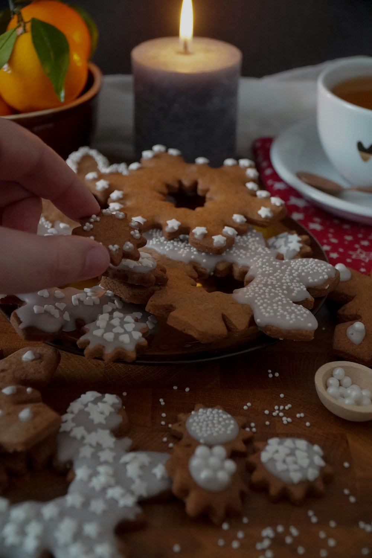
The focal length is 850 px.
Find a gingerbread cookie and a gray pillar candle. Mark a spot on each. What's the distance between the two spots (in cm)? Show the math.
Gingerbread cookie: pixel (188, 179), depth ≈ 49.7 cm
Gray pillar candle: pixel (186, 97), depth ≈ 53.7 cm
Offset across the image ≈ 5.7 cm
Depth offset = 53.7 − 49.7 = 4.0 cm
Straight-line distance = √(offset across the image² + depth offset²) = √(5.7² + 4.0²) = 7.0 cm
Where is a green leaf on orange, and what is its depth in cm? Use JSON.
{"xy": [52, 53], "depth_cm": 48.1}
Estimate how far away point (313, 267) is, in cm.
43.5
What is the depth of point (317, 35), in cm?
63.1
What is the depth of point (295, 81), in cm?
63.5
